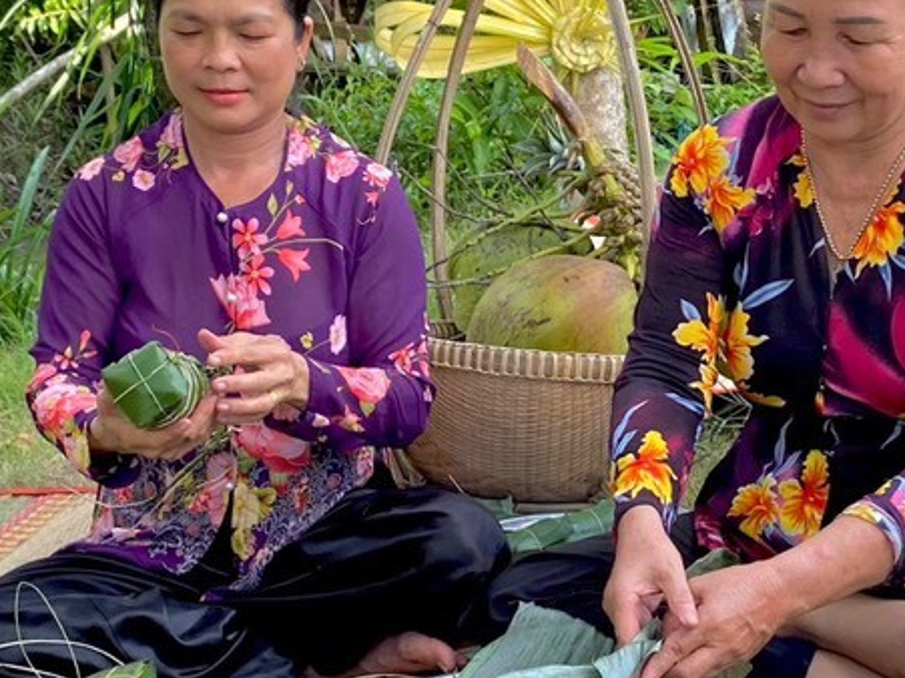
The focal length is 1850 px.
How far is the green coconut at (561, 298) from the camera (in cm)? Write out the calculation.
Endpoints: (478, 299), (633, 313)
True span: about 32.9 cm
Apparent span = sqrt((633 - 478)^2 + (313 - 299)^2) = 156 px
Distance = focal length * true span / apparent span = 1850 * 32.9 / 156 = 390.2 cm
